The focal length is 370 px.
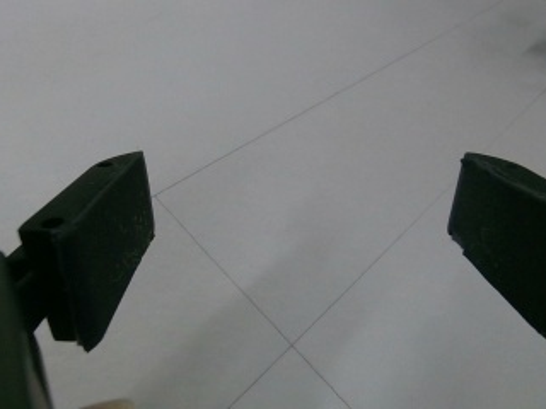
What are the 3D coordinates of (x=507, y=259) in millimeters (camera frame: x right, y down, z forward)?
(51, 12, 79)

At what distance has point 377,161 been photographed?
209 mm

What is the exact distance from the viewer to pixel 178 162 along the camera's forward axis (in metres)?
0.190

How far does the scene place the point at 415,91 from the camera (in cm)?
25.8

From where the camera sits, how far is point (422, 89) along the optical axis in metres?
0.260

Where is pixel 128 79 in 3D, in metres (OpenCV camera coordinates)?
(-0.088, -0.076, 0.226)

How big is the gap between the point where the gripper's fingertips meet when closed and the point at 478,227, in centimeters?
4.8

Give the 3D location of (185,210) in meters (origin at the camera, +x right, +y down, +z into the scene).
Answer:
(-0.041, 0.003, 0.172)

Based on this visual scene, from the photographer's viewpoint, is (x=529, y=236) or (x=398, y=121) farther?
(x=398, y=121)

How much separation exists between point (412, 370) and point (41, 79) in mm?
245

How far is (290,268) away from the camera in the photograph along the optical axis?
0.161 m

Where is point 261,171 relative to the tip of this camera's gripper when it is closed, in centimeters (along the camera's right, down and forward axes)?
(-1.2, -1.3, 8.5)

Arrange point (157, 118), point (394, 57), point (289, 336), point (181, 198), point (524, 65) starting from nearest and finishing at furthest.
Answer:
point (289, 336) → point (181, 198) → point (157, 118) → point (394, 57) → point (524, 65)

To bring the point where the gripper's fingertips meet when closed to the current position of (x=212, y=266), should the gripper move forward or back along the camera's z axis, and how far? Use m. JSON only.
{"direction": "forward", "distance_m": 0.049}

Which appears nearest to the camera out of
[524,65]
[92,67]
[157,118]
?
[157,118]

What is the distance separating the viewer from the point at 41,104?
0.204 m

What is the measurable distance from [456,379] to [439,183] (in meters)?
0.104

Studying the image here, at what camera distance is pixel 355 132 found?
22.2 centimetres

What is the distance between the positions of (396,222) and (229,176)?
87 mm

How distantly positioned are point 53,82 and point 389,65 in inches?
8.83

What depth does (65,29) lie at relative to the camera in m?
0.250

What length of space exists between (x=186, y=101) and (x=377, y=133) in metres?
0.116

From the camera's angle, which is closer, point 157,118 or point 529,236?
point 529,236

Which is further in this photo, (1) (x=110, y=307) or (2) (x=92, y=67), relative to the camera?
(2) (x=92, y=67)

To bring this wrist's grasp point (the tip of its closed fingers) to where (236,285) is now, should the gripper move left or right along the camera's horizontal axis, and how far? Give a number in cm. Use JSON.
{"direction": "left", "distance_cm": 2.1}

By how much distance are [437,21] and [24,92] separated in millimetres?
329

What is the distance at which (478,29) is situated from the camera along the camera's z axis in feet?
1.090
